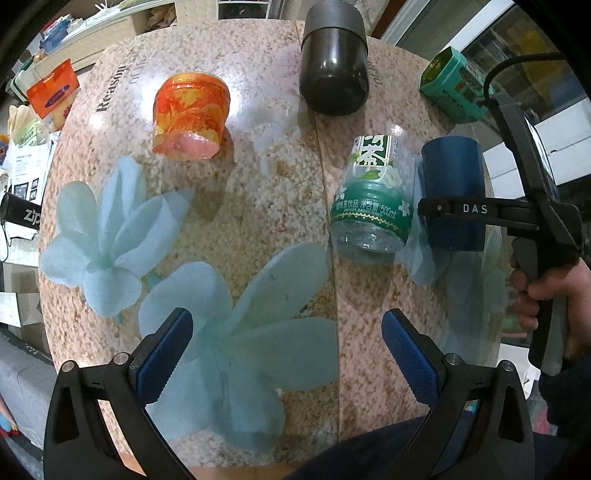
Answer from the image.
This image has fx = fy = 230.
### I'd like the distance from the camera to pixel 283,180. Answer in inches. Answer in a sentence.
The z-distance from the camera to pixel 283,180 is 7.6 in.

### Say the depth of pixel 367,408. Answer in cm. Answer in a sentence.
The distance from the camera to pixel 367,408 is 18.5 cm.

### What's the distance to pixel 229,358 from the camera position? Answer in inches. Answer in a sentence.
From the viewpoint of this photo, pixel 229,358 is 6.6 in away.

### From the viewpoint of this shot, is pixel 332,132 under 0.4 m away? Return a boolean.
true

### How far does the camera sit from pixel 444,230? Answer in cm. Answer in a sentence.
Pixel 444,230 appears at a camera distance of 18.7 cm.

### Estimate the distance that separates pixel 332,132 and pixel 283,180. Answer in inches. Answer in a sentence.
Pixel 332,132 and pixel 283,180 are 3.1 in apart.

